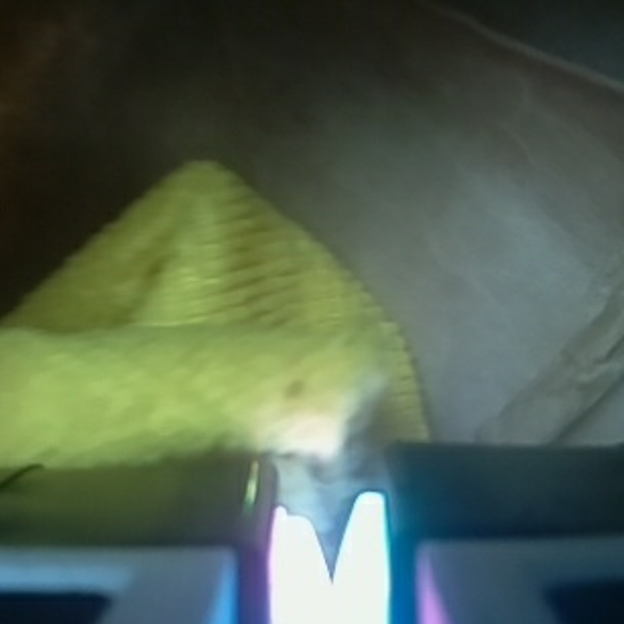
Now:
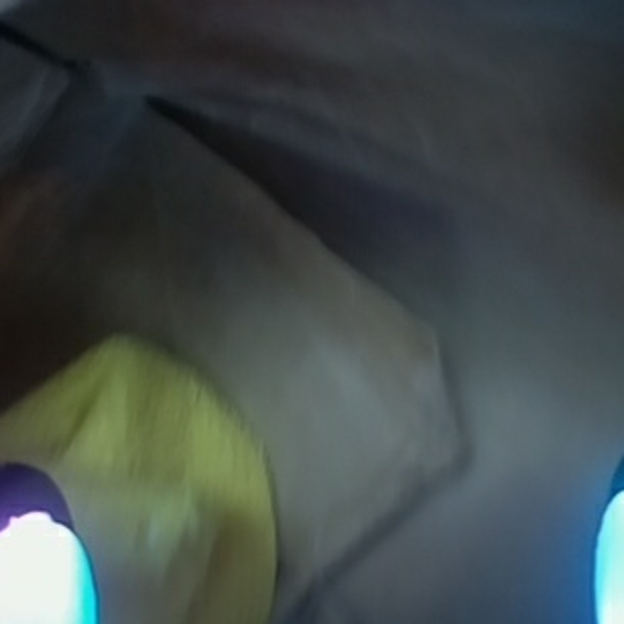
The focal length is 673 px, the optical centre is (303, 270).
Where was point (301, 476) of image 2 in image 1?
[460, 361]
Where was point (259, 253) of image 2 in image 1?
[374, 69]
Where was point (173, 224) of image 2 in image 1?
[251, 50]
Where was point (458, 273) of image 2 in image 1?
out of view
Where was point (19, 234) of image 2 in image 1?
[45, 84]
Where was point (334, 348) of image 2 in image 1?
[494, 181]
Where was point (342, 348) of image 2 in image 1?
[506, 180]
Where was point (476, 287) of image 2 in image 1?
out of view
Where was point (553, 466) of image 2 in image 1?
out of view
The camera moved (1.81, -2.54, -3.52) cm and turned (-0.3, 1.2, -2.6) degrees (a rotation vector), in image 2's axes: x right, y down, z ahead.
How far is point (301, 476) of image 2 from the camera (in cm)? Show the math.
In image 1: (460, 361)
Lens distortion: small
Corrected for the turn = (460, 361) rotated by (0.3, -1.2, 2.6) degrees = (441, 364)
Shift in x = 441 − 301 = 140 px
Pixels from centre = 441 − 303 = 138 px
Depth = (focal length × move right − pixels from centre × move ahead) ÷ shift = (673 × 1.81 − 138 × (-3.52)) ÷ 140 = (1218.13 − (-485.76)) ÷ 140 = 1703.89 ÷ 140 = 12.2 cm
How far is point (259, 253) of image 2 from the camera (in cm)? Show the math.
In image 1: (374, 69)
Lens distortion: small
Corrected for the turn = (374, 69) rotated by (0.3, -1.2, 2.6) degrees = (369, 69)
Shift in y = 69 − 253 = -184 px
Pixels from centre = 69 − 270 = -201 px
Depth = (focal length × move down − pixels from centre × move ahead) ÷ shift = (673 × (-2.54) − (-201) × (-3.52)) ÷ (-184) = (-1709.42 − 707.52) ÷ (-184) = -2416.94 ÷ (-184) = 13.1 cm
